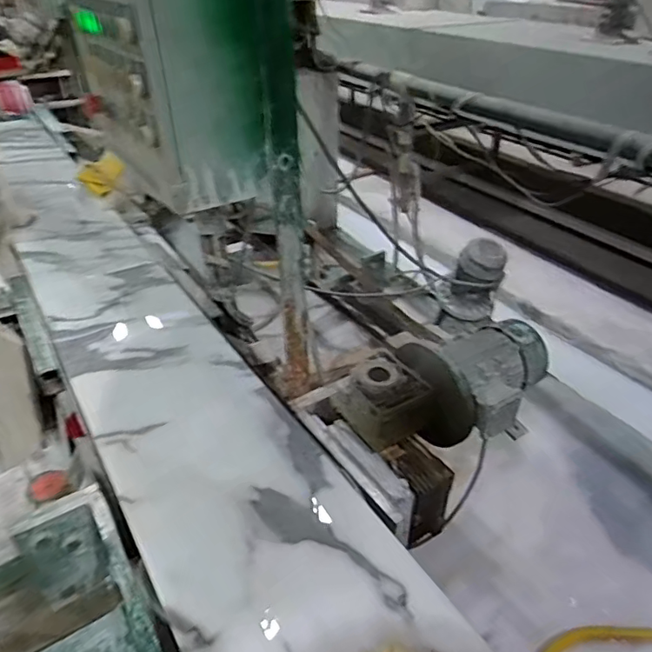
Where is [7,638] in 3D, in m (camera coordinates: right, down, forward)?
(-0.705, 0.692, 1.180)

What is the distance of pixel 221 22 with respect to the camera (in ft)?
2.262

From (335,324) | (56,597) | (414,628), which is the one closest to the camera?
(414,628)

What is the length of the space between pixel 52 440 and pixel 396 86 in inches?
75.03

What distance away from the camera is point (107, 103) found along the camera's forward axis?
2.840 ft

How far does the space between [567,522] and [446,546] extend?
1.190ft

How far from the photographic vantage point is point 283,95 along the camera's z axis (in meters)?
0.768

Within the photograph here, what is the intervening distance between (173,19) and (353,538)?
0.712 m

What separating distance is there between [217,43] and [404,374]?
1.922 ft

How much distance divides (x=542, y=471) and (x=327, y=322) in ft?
3.900

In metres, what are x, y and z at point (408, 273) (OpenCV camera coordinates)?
(0.430, -0.275, 2.790)

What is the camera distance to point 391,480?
2.823ft

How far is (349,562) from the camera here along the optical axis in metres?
0.707

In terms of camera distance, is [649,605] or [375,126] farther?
[375,126]

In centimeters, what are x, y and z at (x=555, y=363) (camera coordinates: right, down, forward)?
(98.1, 16.2, 228.3)

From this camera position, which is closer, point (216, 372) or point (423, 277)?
point (216, 372)

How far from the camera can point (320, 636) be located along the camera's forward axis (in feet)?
2.063

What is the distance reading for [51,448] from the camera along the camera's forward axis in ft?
4.264

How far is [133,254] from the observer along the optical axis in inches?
56.43

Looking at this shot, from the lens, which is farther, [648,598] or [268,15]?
[648,598]

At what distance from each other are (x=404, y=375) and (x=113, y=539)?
20.71 inches

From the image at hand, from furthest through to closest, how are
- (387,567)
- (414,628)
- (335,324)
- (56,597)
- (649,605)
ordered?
(335,324) > (649,605) > (56,597) > (387,567) > (414,628)

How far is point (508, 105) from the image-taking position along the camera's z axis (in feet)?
5.770
